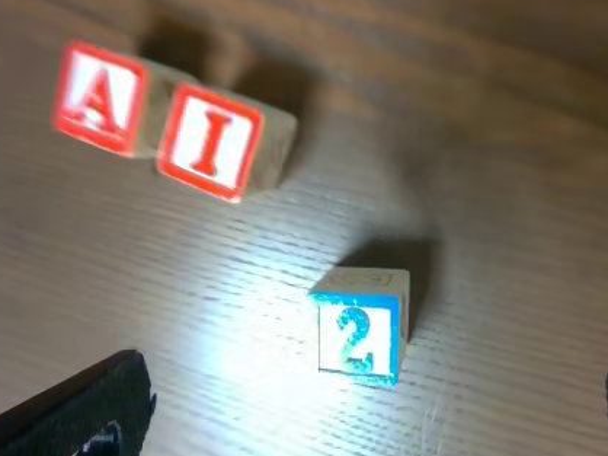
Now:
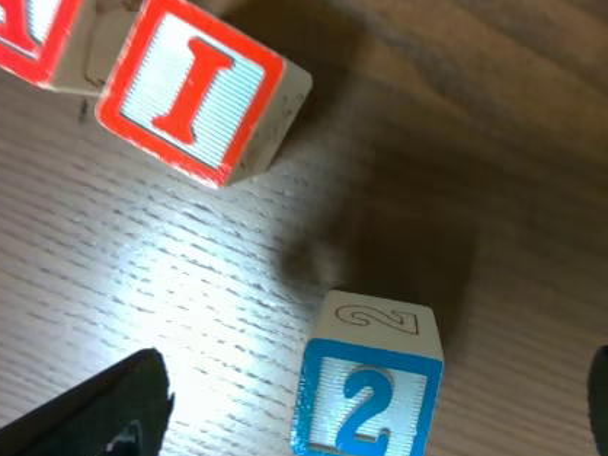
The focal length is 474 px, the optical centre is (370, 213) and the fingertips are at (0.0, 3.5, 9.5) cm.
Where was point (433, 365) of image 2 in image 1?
[392, 301]
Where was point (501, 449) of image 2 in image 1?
[483, 375]
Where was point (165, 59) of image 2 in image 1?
[192, 124]
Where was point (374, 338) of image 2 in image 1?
[353, 290]
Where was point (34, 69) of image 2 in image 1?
[120, 145]
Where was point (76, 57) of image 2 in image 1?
[142, 134]
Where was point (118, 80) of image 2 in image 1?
[167, 143]
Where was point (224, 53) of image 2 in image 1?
[225, 114]
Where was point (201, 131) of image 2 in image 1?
[220, 167]
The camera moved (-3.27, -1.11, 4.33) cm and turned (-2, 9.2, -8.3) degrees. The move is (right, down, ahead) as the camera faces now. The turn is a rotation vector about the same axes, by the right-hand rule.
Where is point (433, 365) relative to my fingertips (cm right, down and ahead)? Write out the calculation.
Match in image 1: (392, 301)
Lens distortion: small
Corrected for the turn = (392, 301) rotated by (2, -9.2, 8.3) degrees = (304, 281)
Parallax in x = 304 - 433 = -129 px
Pixels from centre = 304 - 370 = -66 px
Depth = (focal length · move right - pixels from centre · move ahead) / parallax = (474 · (-3.27) - (-66) · 4.33) / (-129) = (-1549.98 - (-285.78)) / (-129) = -1264.2 / (-129) = 9.8 cm
Right of the camera = (x - centre x) · depth / focal length = (433 - 370) · 9.8 / 474 = 1.3 cm
Down from the camera = (y - centre y) · depth / focal length = (365 - 213) · 9.8 / 474 = 3.1 cm
Offset = (right, down, depth) - fingertips = (1.3, 3.1, 9.8) - (0.0, 3.5, 9.5) = (1.3, -0.4, 0.3) cm
Would the fingertips close on that exact spot? yes
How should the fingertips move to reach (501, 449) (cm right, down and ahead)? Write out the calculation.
Match in image 1: (483, 375)
Lens distortion: small
Corrected for the turn = (483, 375) rotated by (2, -9.2, 8.3) degrees = (382, 362)
Parallax in x = 382 - 501 = -119 px
Pixels from centre = 382 - 370 = 12 px
Depth = (focal length · move right - pixels from centre · move ahead) / parallax = (474 · (-3.27) - 12 · 4.33) / (-119) = (-1549.98 - 51.96) / (-119) = -1601.94 / (-119) = 13.5 cm
Right of the camera = (x - centre x) · depth / focal length = (501 - 370) · 13.5 / 474 = 3.7 cm
Down from the camera = (y - centre y) · depth / focal length = (449 - 213) · 13.5 / 474 = 6.7 cm
Offset = (right, down, depth) - fingertips = (3.7, 6.7, 13.5) - (0.0, 3.5, 9.5) = (3.7, 3.2, 4.0) cm
Would the fingertips close on that exact spot? no
